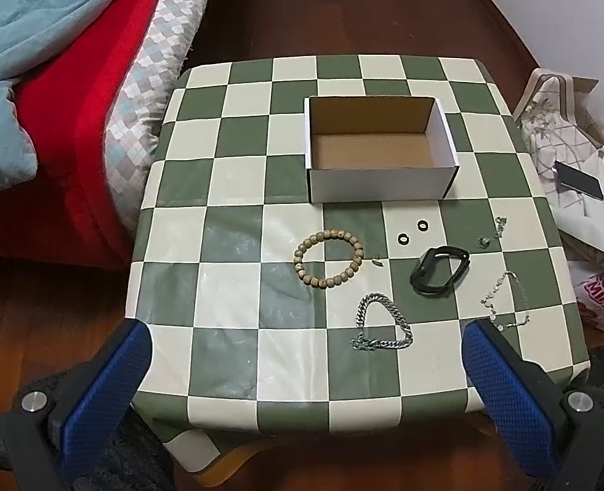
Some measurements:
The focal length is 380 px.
**how far is the spot at pixel x=48, y=185 from the spot at pixel x=540, y=266 in real life**
0.750 m

**For the checked table @ x=241, y=347 and the bed @ x=13, y=52, whose distance to the camera is larger?**
The bed is deeper.

**What is the true 3D distance from the bed @ x=13, y=52 to the open white cardboard box @ x=379, y=178?**
~0.688 m

**At what distance from the camera does the open white cardboard box @ x=379, y=178 appear?**
Approximately 0.416 m.

